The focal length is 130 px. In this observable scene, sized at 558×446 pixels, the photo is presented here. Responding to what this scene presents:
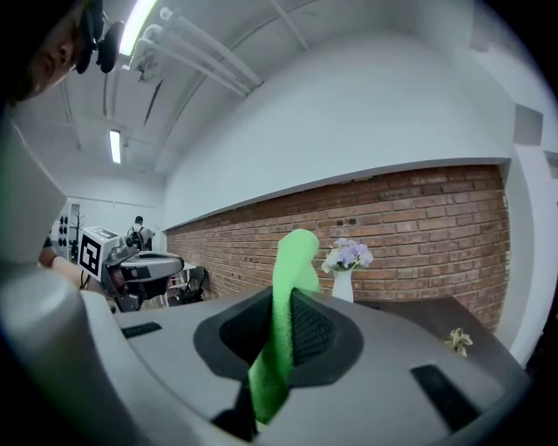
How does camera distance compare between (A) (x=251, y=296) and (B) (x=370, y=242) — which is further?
(B) (x=370, y=242)

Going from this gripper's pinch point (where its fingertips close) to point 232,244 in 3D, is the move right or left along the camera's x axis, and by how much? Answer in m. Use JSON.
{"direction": "left", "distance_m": 0.476}

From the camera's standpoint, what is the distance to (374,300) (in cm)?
56.6

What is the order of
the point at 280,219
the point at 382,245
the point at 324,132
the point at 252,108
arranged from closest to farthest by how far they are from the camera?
the point at 382,245
the point at 324,132
the point at 280,219
the point at 252,108

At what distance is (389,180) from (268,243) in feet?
2.893

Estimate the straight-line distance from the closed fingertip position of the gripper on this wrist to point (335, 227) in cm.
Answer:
69.6

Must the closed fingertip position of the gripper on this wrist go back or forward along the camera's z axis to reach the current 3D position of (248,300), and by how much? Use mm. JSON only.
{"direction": "back", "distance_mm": 37}

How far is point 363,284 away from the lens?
612 mm

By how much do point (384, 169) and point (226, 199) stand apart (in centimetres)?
116.0

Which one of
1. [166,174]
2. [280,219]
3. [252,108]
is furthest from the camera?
[166,174]

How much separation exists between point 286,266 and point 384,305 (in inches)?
29.11

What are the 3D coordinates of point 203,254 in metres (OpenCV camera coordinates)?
(-1.045, 0.411, 1.588)

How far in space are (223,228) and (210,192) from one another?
1.368 ft

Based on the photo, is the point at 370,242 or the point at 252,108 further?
the point at 252,108

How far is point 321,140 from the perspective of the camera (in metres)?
0.657

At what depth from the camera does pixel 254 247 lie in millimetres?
1068

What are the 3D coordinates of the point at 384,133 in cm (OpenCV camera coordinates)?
(50.3, -44.2, 46.9)

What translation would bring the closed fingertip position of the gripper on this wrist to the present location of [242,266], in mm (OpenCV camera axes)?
(-344, 335, 1024)

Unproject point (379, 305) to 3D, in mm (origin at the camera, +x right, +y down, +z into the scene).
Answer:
(491, 408, 508)

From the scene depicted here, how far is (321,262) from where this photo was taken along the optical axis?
756 mm

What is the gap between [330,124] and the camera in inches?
24.64

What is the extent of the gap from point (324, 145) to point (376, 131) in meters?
0.281

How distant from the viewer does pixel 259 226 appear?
105.0 cm

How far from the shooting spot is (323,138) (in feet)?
2.123

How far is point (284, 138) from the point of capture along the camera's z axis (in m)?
0.799

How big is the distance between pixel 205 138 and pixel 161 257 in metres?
2.175

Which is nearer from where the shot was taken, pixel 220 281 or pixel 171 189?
pixel 220 281
